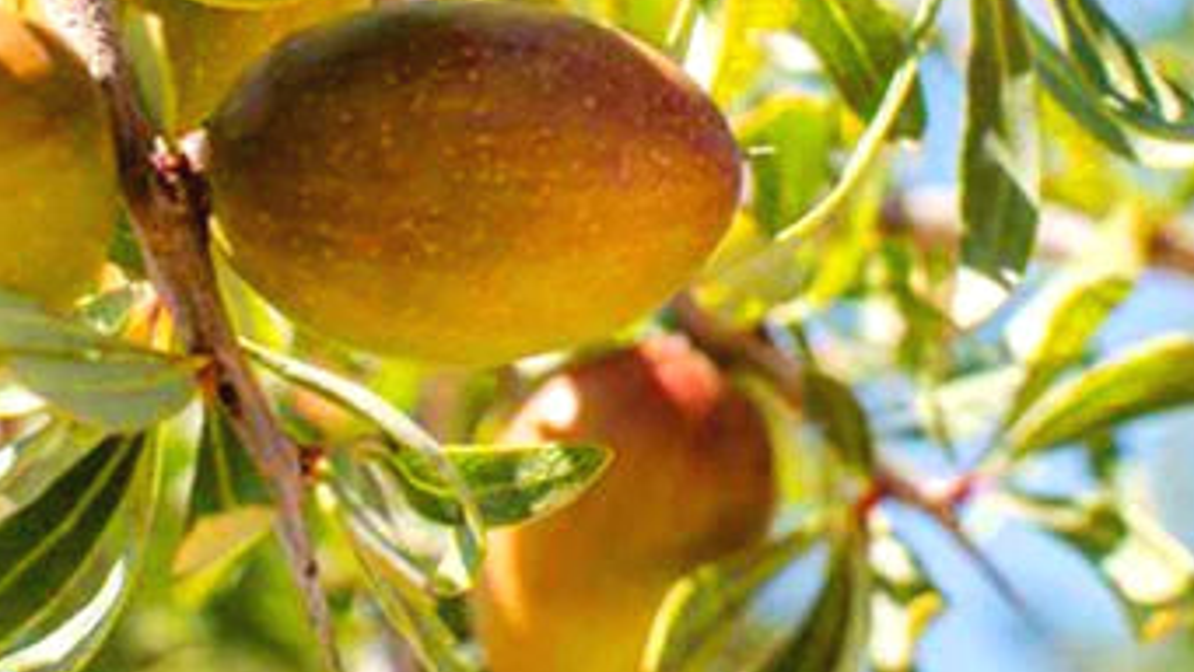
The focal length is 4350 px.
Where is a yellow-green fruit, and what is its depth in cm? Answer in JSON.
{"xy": [470, 180], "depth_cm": 24.3}
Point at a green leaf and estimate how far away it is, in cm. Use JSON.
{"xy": [996, 131], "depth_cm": 27.5}
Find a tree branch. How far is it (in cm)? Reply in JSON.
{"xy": [162, 201], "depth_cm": 25.2}
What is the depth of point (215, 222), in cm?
25.4
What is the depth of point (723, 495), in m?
0.310
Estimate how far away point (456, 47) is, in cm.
24.6
